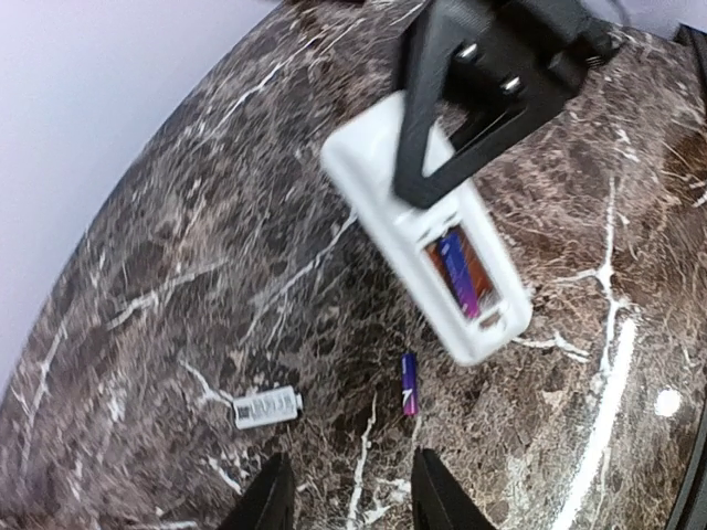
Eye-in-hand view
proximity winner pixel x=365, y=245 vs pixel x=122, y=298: pixel x=365, y=245
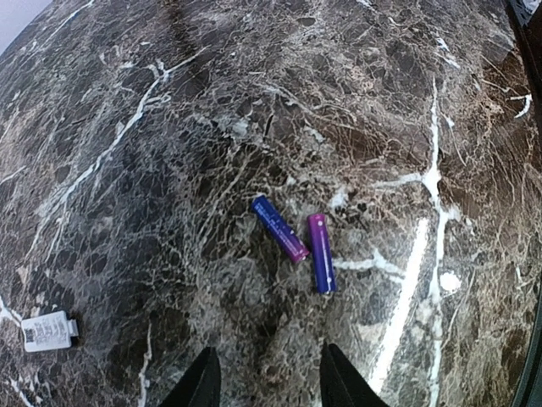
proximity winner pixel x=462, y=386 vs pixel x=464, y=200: pixel x=462, y=386
